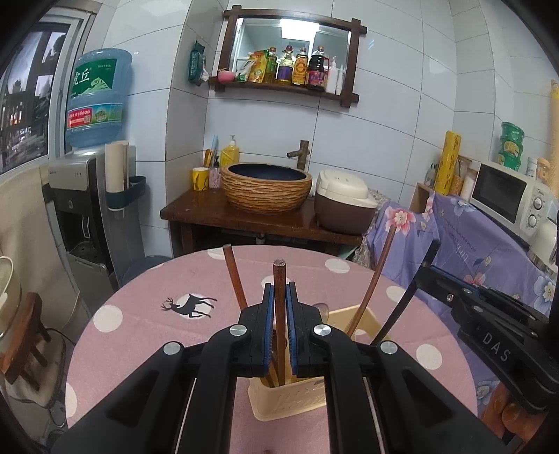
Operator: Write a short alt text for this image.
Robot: A black gripper reaches toward a utensil holder on a pink dotted table in a tiled room.
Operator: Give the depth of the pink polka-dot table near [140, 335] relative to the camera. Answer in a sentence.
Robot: The pink polka-dot table near [140, 335] has a depth from the camera of 28.3 centimetres.
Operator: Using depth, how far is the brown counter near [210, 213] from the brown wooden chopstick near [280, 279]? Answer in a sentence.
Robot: The distance separating the brown counter near [210, 213] and the brown wooden chopstick near [280, 279] is roughly 70.2 centimetres.
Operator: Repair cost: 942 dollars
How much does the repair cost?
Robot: The repair costs 942 dollars.
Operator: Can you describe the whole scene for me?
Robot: A pink table with pale dots stands in a tiled room, holding a cream utensil holder with several long sticks or handles in it, and a black gripper reaches in from the right. Behind it are a brown wooden counter with a round basin and a mirror with bottles on its shelf. A water dispenser stands on the left, and a white microwave sits on a purple floral cloth on the right.
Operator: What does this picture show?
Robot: It shows a black gripper at a pink dotted table with a cream holder full of long-handled utensils, in a tiled room with a wooden counter, a water dispenser and a microwave.
